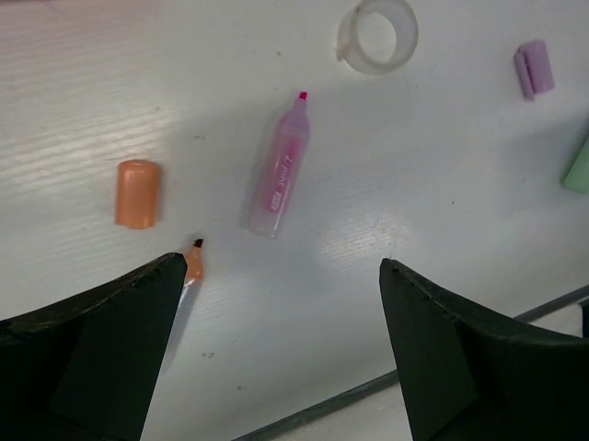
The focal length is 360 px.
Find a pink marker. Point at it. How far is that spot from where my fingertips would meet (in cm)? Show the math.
Where the fingertips would meet: at (279, 264), depth ≈ 14.9 cm
Pink marker: at (291, 135), depth ≈ 24.2 cm
Forward = object depth - fingertip depth = 24.2 - 14.9 = 9.3 cm
Right of the fingertips ≈ 0.4 cm
Down from the fingertips ≈ -7.6 cm
Distance = sqrt(forward^2 + right^2 + down^2) = sqrt(9.3^2 + 0.4^2 + (-7.6)^2) = 12.0 cm
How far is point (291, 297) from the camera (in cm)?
28.1
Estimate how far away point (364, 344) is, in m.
0.311
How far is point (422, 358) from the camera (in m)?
0.100
